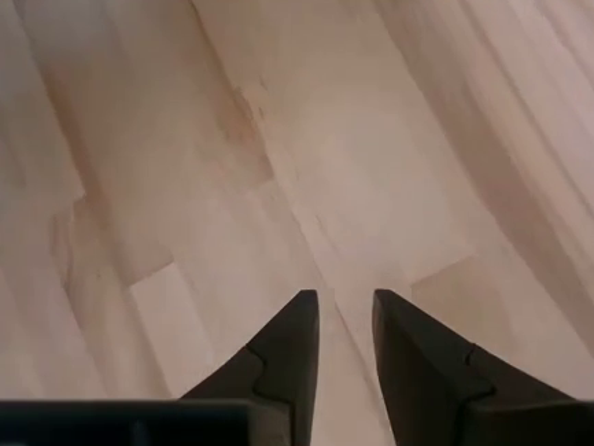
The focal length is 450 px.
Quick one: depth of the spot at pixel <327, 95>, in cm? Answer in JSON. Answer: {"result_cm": 30.6}
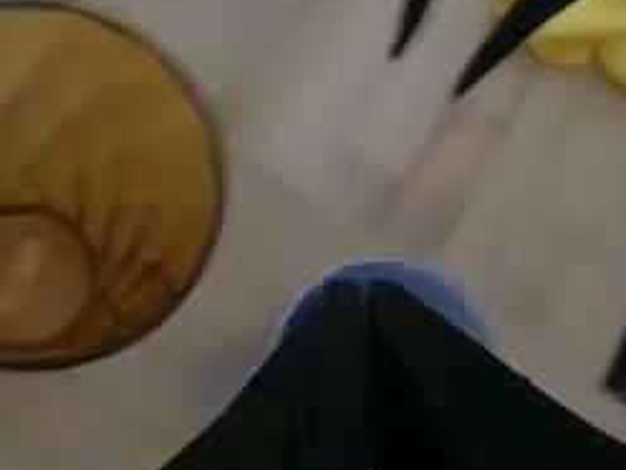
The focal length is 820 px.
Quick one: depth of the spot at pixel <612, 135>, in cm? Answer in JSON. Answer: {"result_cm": 65.5}
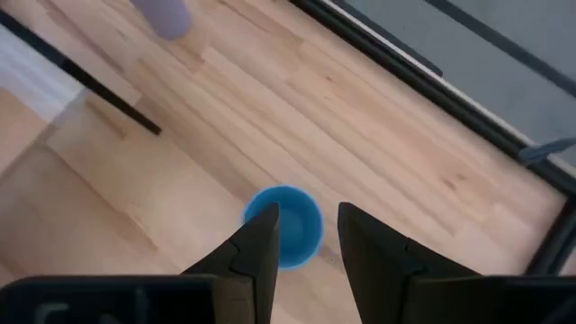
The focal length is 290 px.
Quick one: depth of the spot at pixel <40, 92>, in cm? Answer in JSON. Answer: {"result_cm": 25.5}
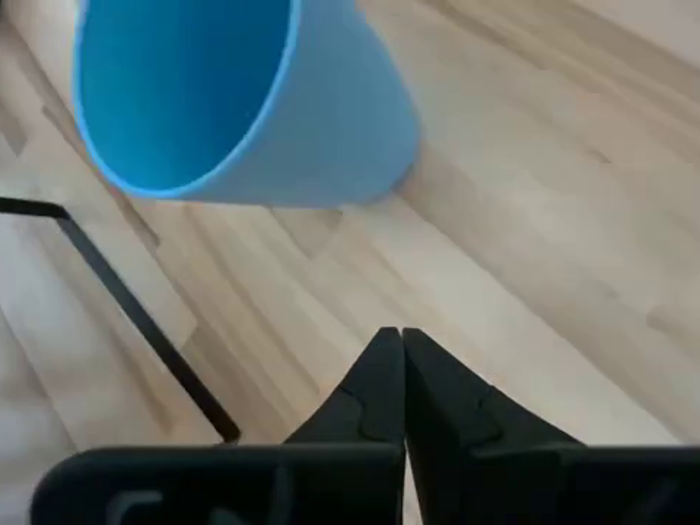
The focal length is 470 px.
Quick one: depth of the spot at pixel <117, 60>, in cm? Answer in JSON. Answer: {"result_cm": 13.7}
